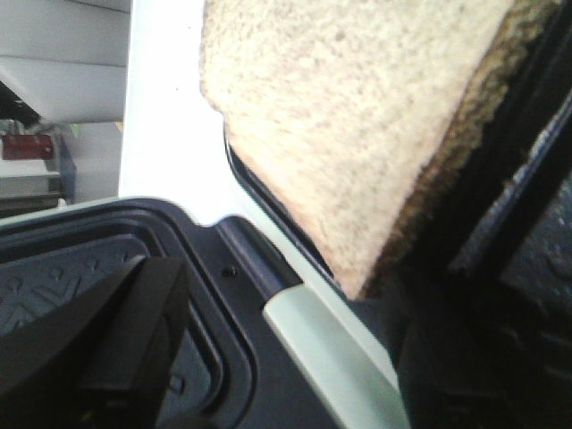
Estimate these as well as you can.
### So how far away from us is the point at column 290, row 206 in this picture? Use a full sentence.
From where the picture was taken, the point at column 290, row 206 is about 149 mm away.

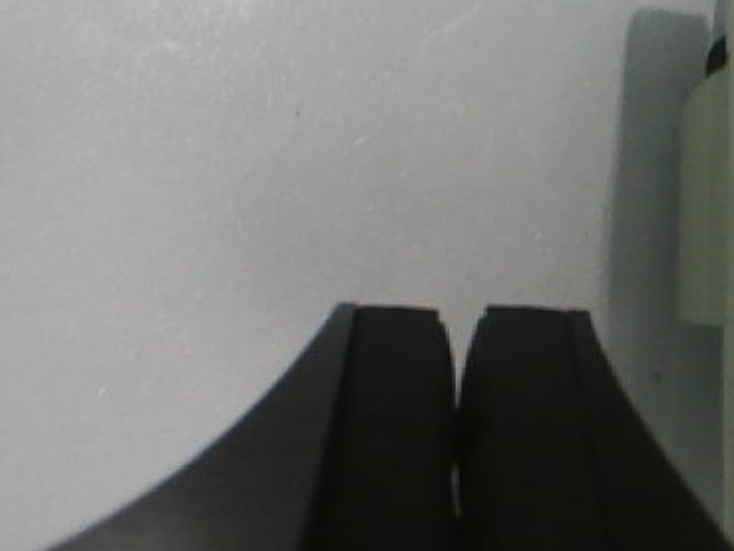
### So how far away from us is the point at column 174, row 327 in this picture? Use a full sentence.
From where the picture was taken, the point at column 174, row 327 is about 309 mm away.

